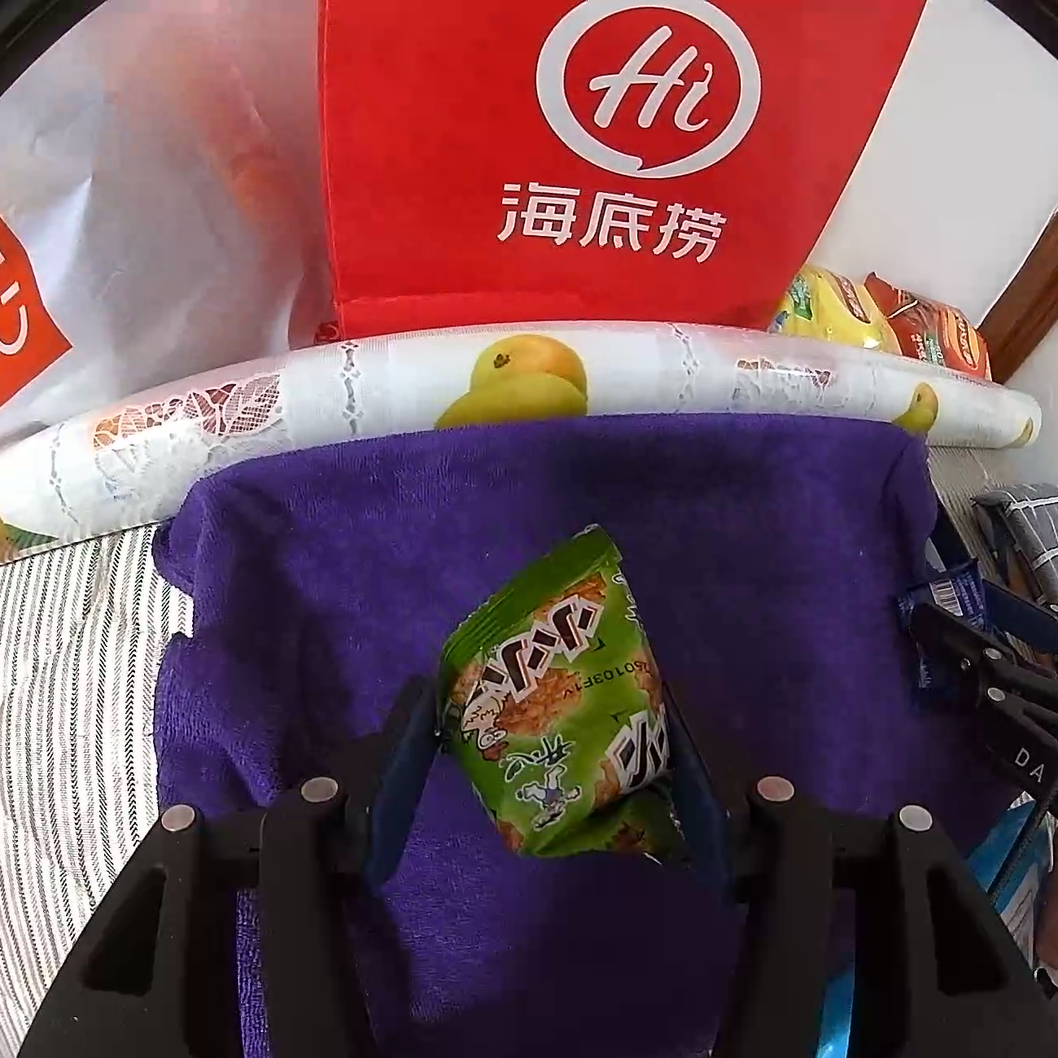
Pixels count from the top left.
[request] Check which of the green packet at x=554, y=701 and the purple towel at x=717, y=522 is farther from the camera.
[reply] The purple towel
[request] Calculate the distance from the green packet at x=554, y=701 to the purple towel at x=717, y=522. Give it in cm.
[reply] 13.8 cm
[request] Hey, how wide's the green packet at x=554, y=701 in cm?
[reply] 4.9 cm
